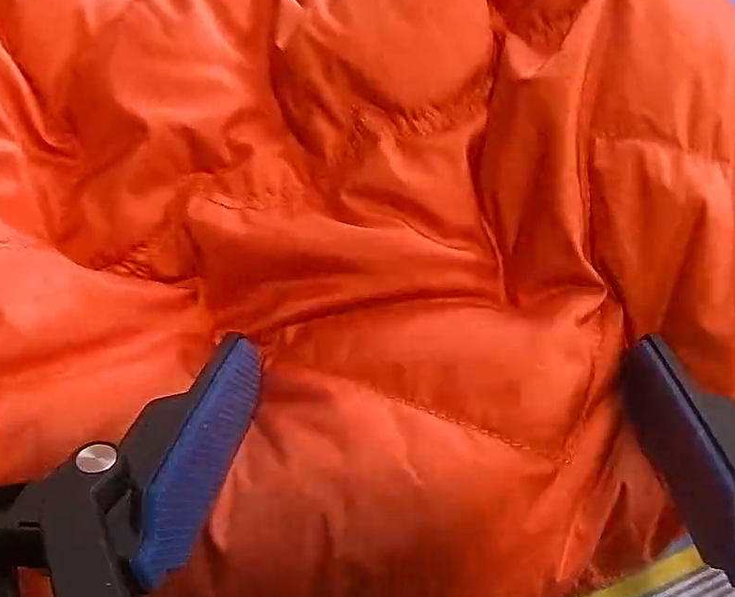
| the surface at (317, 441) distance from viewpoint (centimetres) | 10.8 |
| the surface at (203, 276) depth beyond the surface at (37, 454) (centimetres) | 3.2 |
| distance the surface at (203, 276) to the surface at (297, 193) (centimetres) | 3.0 |
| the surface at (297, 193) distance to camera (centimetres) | 13.1 |
